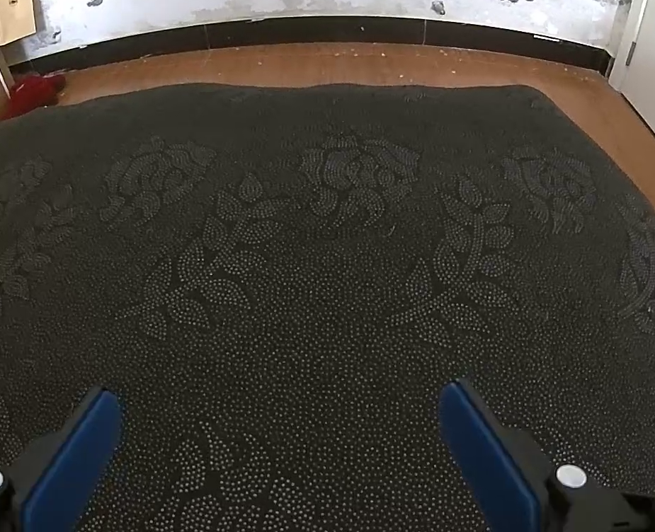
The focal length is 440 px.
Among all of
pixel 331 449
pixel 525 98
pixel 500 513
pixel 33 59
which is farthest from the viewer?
pixel 33 59

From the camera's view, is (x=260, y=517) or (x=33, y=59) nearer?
(x=260, y=517)

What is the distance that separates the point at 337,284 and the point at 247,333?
6.1cm

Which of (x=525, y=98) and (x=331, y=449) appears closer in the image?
(x=331, y=449)

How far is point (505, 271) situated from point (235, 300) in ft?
0.567

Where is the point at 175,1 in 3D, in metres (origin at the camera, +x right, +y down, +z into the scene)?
(-0.513, -0.948, 1.269)

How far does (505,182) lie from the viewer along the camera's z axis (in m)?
0.320

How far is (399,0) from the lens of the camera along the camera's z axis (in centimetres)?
129.9

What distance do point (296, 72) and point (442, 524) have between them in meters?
1.351

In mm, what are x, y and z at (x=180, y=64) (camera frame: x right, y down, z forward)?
(-509, -724, 1368)

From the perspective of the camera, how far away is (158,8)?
1.281m

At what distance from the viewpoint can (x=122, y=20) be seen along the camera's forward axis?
4.251 feet

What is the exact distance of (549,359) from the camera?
229 millimetres

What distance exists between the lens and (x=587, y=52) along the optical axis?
136.5cm

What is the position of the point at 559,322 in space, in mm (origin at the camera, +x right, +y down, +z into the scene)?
(147, 34, 244)

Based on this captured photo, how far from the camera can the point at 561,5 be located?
48.68 inches

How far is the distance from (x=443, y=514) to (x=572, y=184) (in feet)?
0.914

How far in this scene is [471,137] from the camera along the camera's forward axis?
35.6cm

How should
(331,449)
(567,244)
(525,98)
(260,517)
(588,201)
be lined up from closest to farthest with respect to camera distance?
(260,517)
(331,449)
(567,244)
(588,201)
(525,98)

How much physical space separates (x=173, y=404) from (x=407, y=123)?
0.293 meters

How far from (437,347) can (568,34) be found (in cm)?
169.0

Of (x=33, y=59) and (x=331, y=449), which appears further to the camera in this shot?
(x=33, y=59)

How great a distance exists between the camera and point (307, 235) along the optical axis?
0.285 meters
